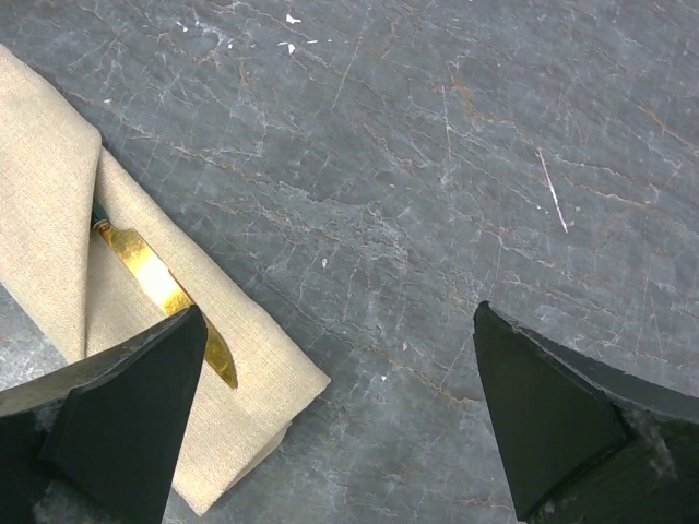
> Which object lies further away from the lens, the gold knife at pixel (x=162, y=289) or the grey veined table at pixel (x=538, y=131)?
grey veined table
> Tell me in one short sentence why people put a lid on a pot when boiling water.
A lid traps heat so the water boils faster.
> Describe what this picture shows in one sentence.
A gold-bladed knife lies partly tucked into a folded beige cloth on a grey veined surface, with two dark gripper fingers at the lower edges.
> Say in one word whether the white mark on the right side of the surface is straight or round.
Straight
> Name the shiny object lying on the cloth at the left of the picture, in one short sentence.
It is a knife with a gold blade.
